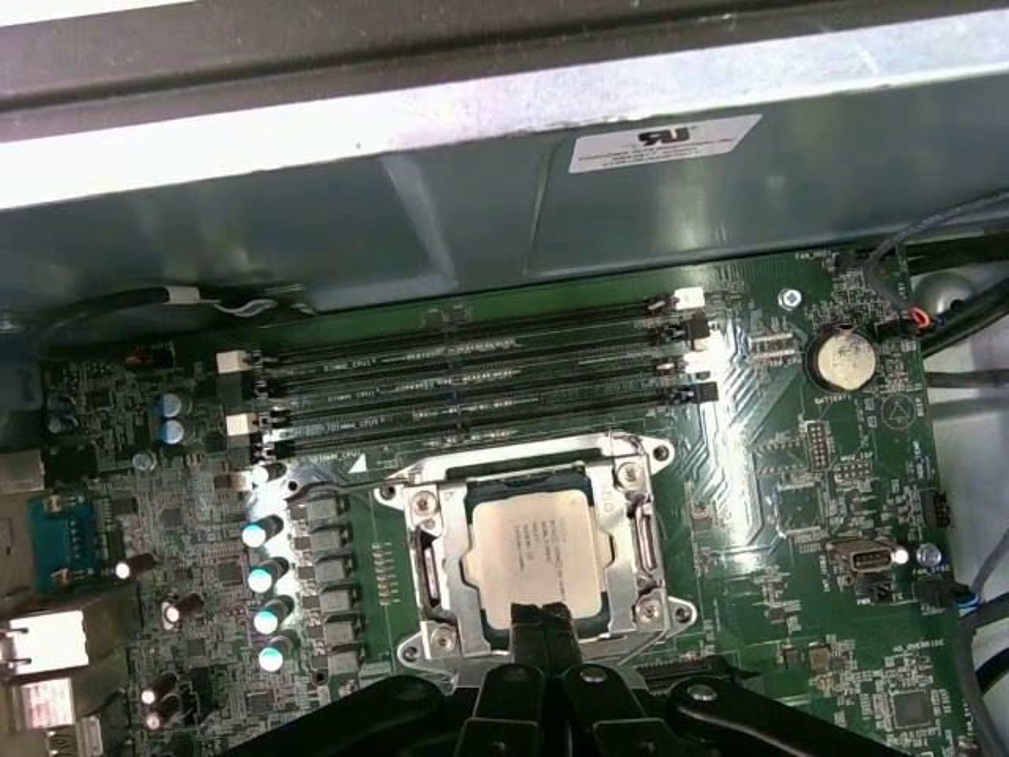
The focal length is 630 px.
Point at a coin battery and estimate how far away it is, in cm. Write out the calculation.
Location: (839, 361)
Endpoints: (803, 358), (878, 358)
Apparent span = 878 - 803 = 75 px
Actual span ≈ 2.5 cm
Depth = focal length × actual span / apparent span = 630 × 2.5 / 75 = 21.0 cm
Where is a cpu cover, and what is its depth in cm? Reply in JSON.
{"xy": [434, 554], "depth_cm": 20.7}
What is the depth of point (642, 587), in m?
0.210
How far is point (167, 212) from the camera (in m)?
0.109
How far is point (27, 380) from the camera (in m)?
0.174
